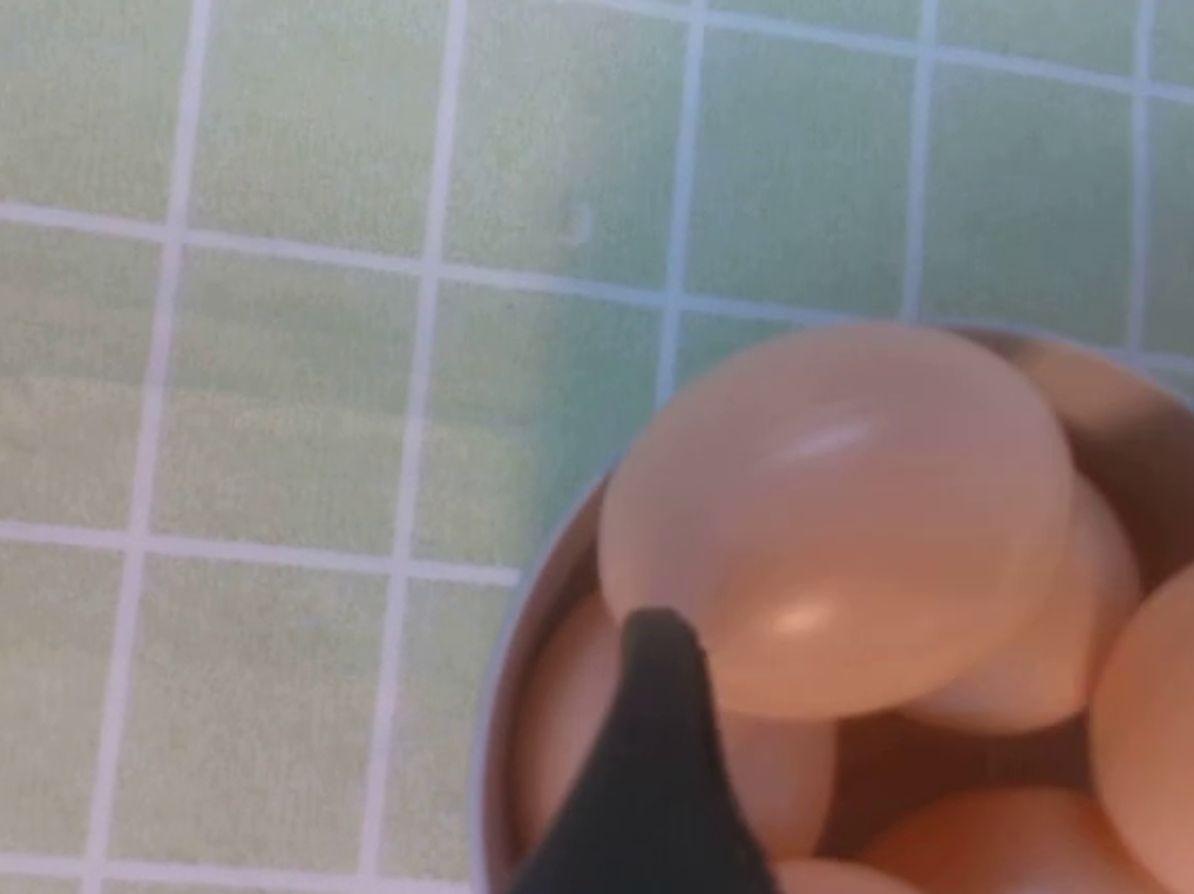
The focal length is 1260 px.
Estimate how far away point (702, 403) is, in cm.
14.4
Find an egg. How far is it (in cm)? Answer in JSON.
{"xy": [845, 501], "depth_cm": 13.1}
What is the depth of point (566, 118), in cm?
20.8
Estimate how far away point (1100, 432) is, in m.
0.17
